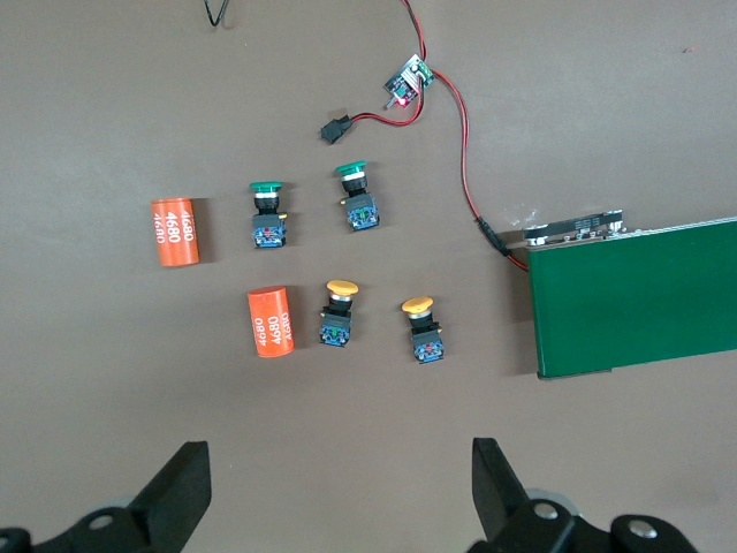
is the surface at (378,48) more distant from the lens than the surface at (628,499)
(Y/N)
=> N.
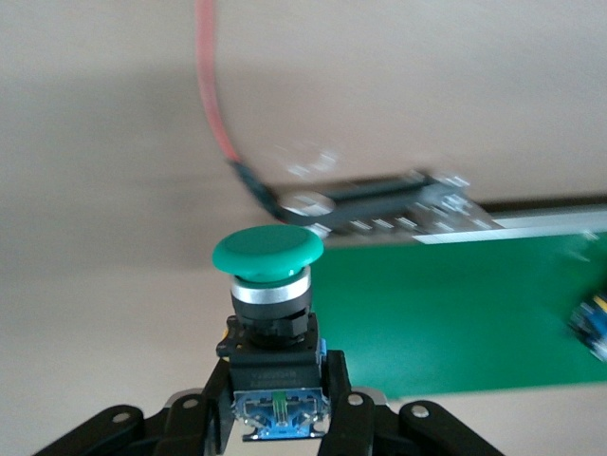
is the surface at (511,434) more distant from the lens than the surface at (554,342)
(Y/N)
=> Y.
